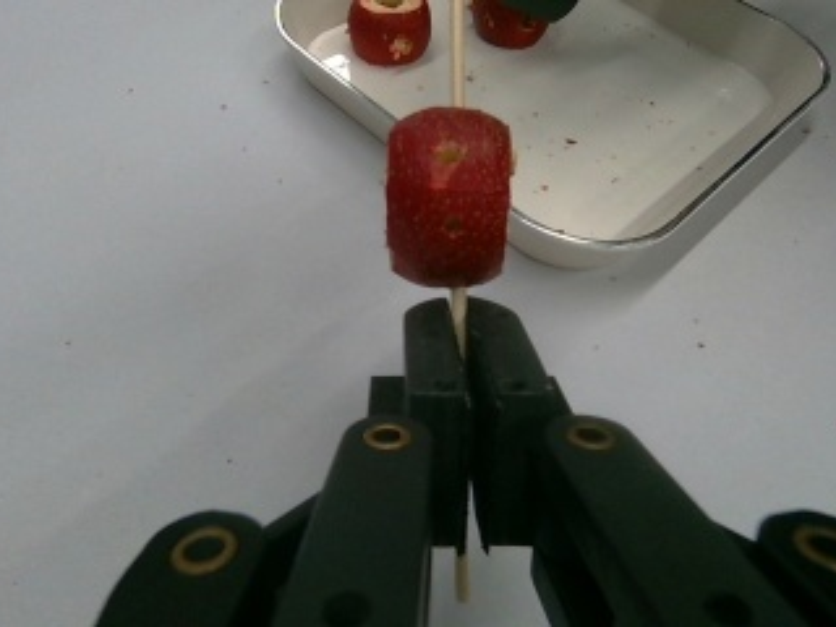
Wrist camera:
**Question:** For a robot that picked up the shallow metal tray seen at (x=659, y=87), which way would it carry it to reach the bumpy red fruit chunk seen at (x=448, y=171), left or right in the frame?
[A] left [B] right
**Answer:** [A] left

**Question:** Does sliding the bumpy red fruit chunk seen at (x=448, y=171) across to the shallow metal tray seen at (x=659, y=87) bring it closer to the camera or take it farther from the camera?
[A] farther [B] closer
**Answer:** [A] farther

